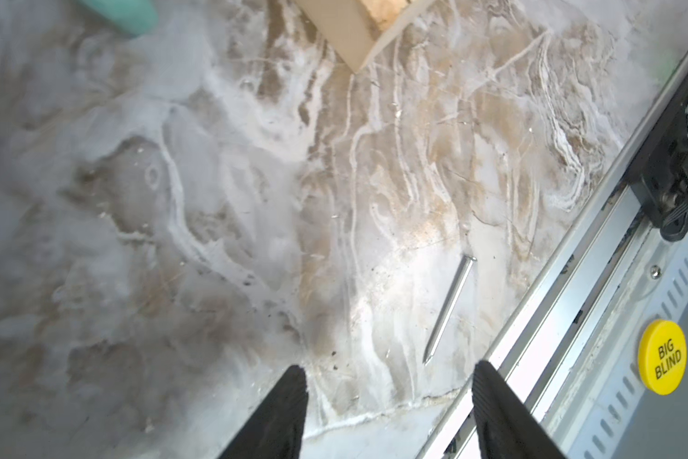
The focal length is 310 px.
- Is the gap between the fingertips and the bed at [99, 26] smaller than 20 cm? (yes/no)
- I don't see the bed anywhere in the frame.
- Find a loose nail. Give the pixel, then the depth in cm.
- [449, 309], 17.0 cm
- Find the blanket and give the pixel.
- No blanket in view, so I can't say.
